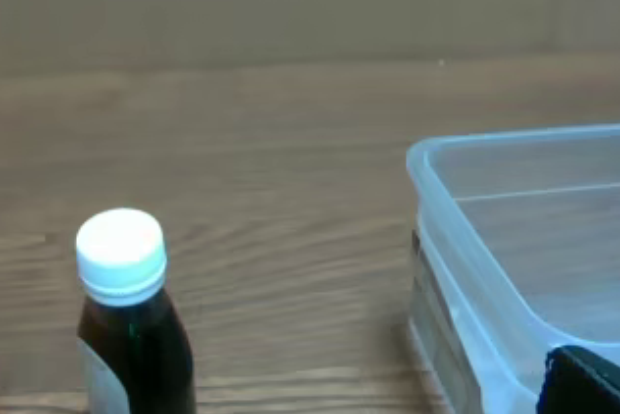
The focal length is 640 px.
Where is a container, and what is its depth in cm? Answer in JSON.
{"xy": [593, 224], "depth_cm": 32.7}
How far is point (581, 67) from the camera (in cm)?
60.7
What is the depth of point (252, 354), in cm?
31.3
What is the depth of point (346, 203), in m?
0.420
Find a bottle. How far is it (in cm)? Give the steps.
Location: (130, 332)
Endpoints: (83, 357), (187, 340)
Size in the image = sqrt((187 - 83)^2 + (357 - 340)^2) = 105 px
Real size ≈ 3.9 cm
Depth = focal length * real size / size in the image = 640 * 3.9 / 105 = 23.8 cm
